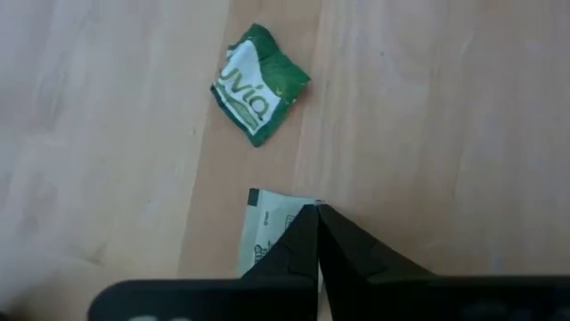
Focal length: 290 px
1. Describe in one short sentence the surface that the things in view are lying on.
They are lying on a light-coloured wooden surface.
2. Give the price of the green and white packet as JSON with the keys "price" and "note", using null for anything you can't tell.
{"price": null, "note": "The price can't be told from the photo."}
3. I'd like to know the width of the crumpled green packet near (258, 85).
approximately 33 millimeters
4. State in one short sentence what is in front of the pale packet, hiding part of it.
The black gripper is in front of the pale packet, hiding part of it.
